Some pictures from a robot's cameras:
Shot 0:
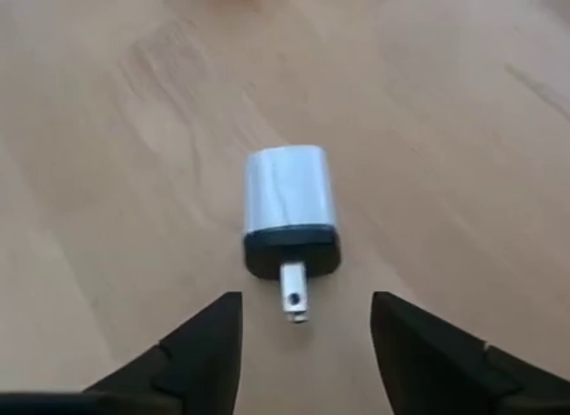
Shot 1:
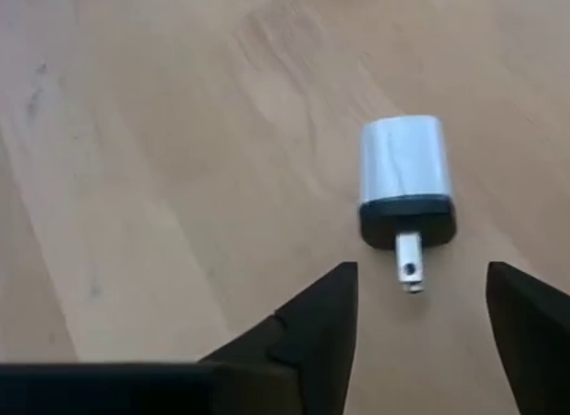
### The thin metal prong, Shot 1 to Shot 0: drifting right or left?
Left.

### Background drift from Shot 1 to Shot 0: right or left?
Left.

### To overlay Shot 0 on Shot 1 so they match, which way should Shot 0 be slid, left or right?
Right.

